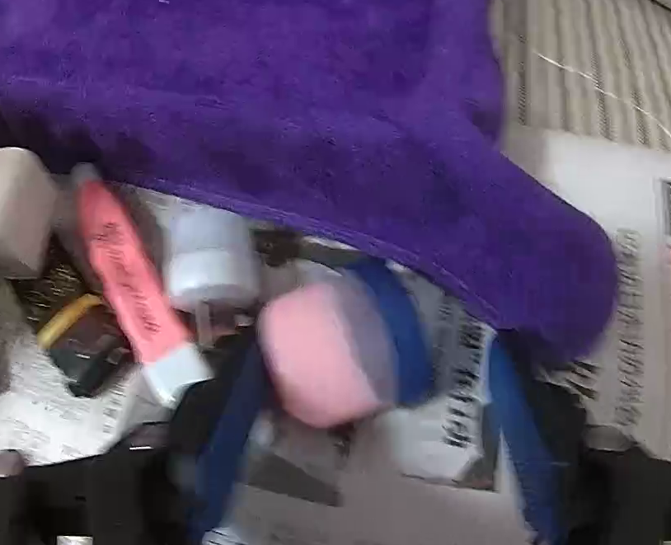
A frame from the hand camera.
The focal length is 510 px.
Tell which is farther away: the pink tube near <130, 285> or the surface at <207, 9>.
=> The surface at <207, 9> is farther.
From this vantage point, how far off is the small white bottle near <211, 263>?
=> I'd say 11.9 centimetres.
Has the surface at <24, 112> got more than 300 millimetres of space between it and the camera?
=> no
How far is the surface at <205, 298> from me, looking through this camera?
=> Close to 12.0 centimetres.
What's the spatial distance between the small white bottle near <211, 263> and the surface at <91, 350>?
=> Close to 4.3 centimetres.
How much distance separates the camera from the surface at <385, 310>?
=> Its depth is about 11.4 centimetres.
